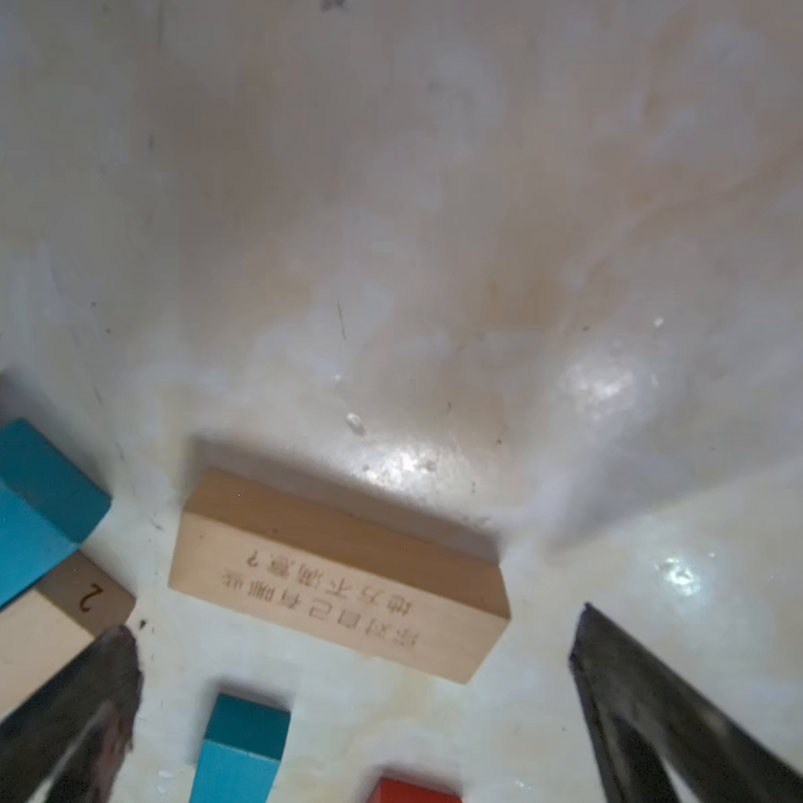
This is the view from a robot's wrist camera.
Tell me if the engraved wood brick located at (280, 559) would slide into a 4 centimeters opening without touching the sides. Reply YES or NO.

YES.

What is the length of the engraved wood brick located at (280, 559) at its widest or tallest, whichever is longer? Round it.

7 centimeters.

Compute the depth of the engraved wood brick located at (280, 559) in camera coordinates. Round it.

10 centimeters.

